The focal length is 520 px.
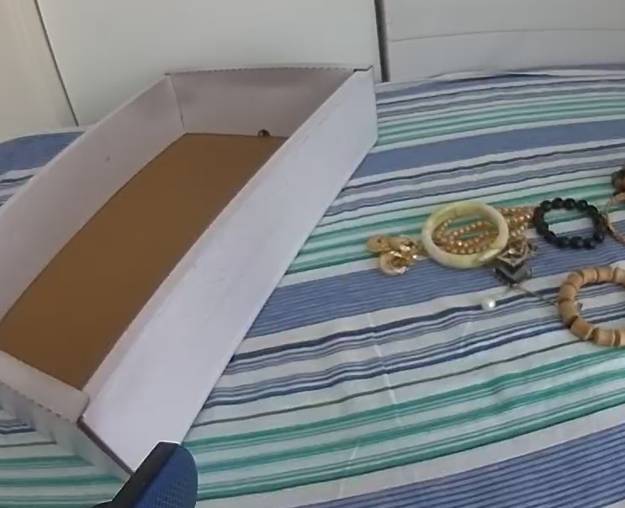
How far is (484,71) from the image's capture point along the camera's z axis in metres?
0.749

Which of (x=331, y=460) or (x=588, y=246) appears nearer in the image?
(x=331, y=460)

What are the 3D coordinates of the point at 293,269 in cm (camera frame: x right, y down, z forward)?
(-1.8, 1.4, 47.7)

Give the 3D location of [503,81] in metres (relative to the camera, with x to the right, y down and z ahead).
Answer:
(0.282, -0.272, 0.728)

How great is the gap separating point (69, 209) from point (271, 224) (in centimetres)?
30.5

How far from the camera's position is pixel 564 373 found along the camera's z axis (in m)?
0.332

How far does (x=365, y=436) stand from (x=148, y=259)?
1.004 feet

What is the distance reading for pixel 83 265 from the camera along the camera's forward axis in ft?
1.787

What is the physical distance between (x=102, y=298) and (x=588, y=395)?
447 mm

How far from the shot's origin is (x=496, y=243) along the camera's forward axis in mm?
430

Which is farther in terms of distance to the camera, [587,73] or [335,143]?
[587,73]

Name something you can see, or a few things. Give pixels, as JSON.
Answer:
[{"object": "gold chain", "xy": [394, 252]}]

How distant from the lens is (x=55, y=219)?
1.864 feet

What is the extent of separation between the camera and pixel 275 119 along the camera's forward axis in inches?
26.28

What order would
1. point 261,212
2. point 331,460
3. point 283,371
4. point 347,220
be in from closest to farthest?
point 331,460 → point 283,371 → point 261,212 → point 347,220

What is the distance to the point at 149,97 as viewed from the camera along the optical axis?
0.671 m

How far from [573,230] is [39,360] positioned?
52.8cm

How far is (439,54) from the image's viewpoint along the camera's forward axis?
736mm
